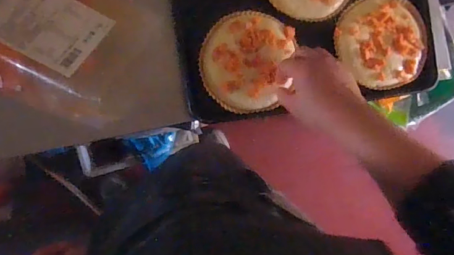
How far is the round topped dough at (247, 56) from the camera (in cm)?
57.1
